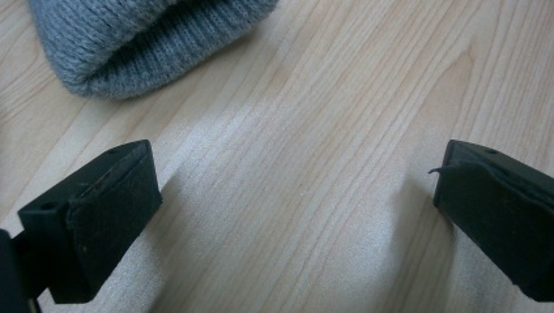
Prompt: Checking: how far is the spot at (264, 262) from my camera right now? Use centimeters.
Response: 8.9 cm

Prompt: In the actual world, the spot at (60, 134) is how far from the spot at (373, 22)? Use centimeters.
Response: 13.6 cm

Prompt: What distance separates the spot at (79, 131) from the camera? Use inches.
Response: 4.2 in

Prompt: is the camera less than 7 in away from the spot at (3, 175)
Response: yes

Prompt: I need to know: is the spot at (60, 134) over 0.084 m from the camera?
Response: yes

